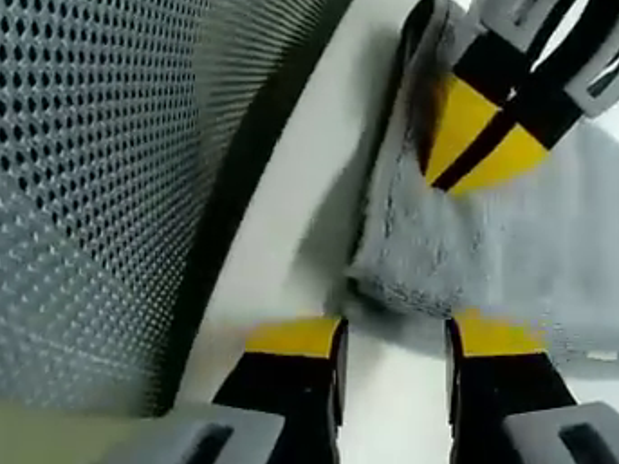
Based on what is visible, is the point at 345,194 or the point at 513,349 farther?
the point at 345,194

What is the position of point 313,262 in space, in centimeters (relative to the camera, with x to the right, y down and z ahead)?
(0.1, 1.1, 13.7)

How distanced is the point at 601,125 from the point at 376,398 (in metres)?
0.310

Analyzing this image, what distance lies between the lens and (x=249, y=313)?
124 millimetres

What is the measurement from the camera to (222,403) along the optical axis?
0.077 meters

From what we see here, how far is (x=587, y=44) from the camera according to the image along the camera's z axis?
10.8 centimetres

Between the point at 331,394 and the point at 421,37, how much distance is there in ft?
0.565

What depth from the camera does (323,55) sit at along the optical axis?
0.545 ft

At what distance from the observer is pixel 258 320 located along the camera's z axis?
0.408 feet

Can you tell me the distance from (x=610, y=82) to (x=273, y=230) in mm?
145

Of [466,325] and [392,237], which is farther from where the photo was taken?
[392,237]

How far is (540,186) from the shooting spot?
6.86 inches

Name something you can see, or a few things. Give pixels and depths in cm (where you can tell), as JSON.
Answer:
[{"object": "towel", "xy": [563, 242], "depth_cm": 16.9}, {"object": "chair", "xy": [58, 35]}]

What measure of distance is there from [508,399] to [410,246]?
78mm

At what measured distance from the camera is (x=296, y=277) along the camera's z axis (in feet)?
0.437

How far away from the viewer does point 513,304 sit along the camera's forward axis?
145 millimetres

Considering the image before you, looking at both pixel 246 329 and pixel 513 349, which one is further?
pixel 246 329

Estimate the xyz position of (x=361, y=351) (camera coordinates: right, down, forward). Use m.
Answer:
(0.017, 0.043, 0.133)
